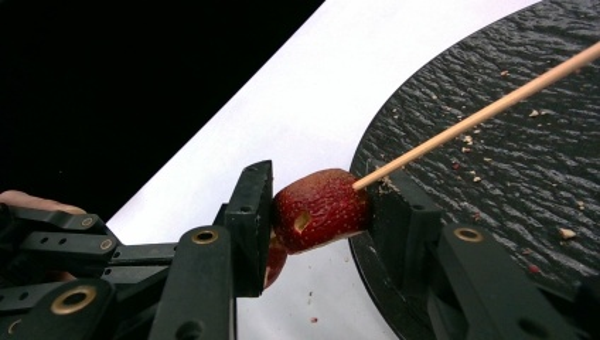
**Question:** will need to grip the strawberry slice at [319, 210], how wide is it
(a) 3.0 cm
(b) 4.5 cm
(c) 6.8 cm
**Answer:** a

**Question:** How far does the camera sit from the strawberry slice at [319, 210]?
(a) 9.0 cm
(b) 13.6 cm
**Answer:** a

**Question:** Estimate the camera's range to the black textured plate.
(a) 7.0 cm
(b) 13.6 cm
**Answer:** b

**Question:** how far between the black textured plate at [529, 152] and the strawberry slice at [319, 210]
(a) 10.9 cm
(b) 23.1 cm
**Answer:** a

